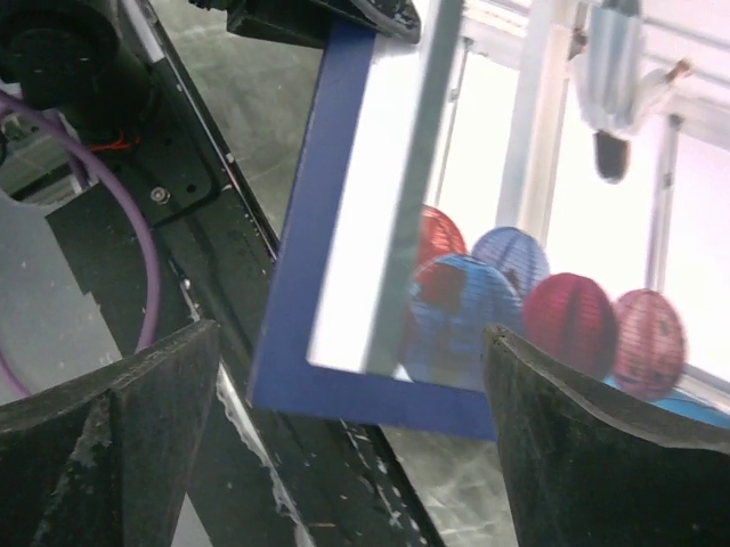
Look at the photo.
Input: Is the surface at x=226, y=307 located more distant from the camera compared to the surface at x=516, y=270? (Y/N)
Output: Y
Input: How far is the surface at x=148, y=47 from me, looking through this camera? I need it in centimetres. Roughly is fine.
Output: 37 cm
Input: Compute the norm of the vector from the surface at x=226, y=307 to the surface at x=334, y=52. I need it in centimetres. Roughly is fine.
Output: 18 cm
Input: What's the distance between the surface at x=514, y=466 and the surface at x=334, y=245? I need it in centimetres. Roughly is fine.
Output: 12 cm
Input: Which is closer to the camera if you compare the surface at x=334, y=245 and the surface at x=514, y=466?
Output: the surface at x=514, y=466
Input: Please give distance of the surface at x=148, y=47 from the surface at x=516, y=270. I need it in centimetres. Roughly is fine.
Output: 32 cm
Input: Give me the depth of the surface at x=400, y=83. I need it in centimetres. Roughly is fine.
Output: 23 cm
